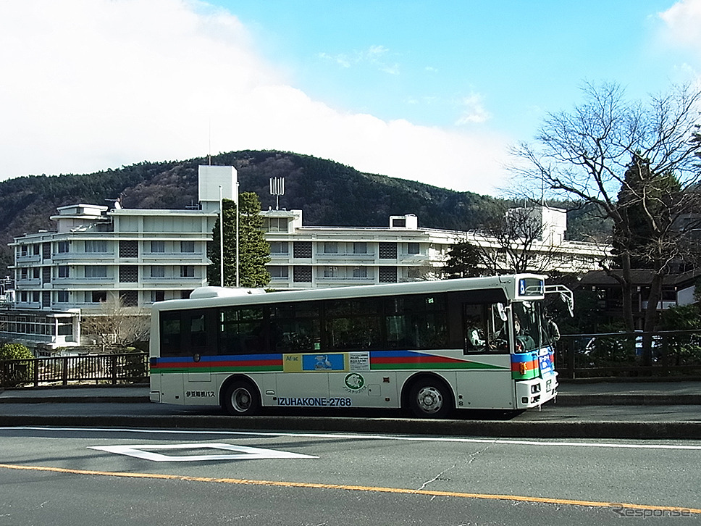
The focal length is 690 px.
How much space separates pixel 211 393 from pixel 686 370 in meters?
11.1

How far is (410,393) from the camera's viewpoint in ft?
44.0

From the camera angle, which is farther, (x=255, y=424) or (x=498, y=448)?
(x=255, y=424)

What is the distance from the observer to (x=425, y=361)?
1318cm

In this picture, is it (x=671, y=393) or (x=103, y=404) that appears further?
(x=103, y=404)

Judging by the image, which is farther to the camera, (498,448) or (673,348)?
(673,348)

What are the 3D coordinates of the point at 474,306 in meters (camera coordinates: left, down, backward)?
(-2.32, 0.82, -12.95)

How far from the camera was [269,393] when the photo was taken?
48.7ft

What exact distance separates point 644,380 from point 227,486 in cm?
1176

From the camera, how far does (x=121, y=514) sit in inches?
290

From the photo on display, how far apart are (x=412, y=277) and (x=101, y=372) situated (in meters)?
55.1

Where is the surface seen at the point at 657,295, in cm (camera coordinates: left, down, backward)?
(-927, 97, -2091)

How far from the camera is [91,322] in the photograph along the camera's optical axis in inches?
2726

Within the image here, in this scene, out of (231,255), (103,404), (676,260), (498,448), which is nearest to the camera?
(498,448)

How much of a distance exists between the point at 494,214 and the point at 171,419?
34594 mm

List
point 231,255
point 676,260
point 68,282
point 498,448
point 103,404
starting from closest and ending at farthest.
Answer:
point 498,448 → point 103,404 → point 676,260 → point 231,255 → point 68,282

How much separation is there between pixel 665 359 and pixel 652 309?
15.9 feet

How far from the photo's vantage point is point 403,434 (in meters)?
11.7

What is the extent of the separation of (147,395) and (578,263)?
46.0m

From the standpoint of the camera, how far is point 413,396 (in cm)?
1337

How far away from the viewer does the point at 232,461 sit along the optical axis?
9.99 meters

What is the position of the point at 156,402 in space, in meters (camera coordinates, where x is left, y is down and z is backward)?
(5.02, 3.60, -17.89)

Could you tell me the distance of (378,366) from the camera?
13.6 meters
